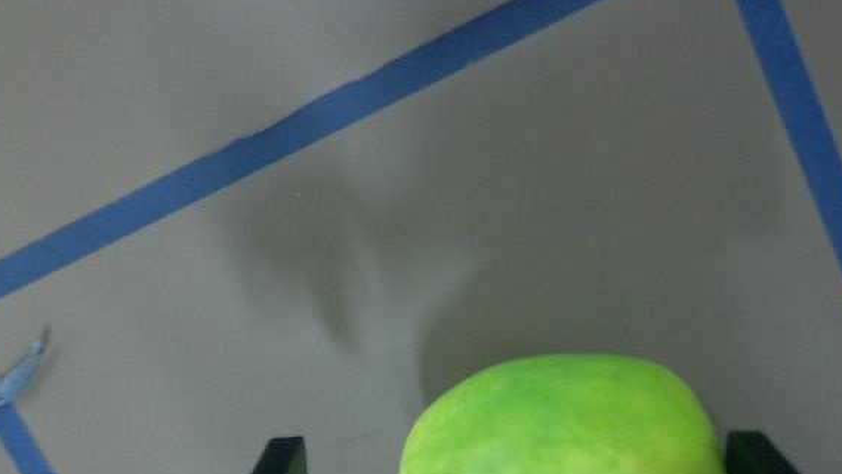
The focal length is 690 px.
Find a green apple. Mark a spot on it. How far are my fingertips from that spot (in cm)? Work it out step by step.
Where the fingertips would meet: at (511, 449), depth: about 16.0 cm
Green apple: at (551, 455), depth: about 13.4 cm
Forward = object depth - fingertip depth = 13.4 - 16.0 = -2.6 cm
Right of the fingertips: about 0.6 cm
Down from the fingertips: about -0.8 cm
Straight-line distance = sqrt(forward^2 + right^2 + down^2) = sqrt((-2.6)^2 + 0.6^2 + (-0.8)^2) = 2.8 cm
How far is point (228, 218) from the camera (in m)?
0.183
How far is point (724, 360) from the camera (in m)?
0.185
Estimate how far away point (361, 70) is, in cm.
17.4
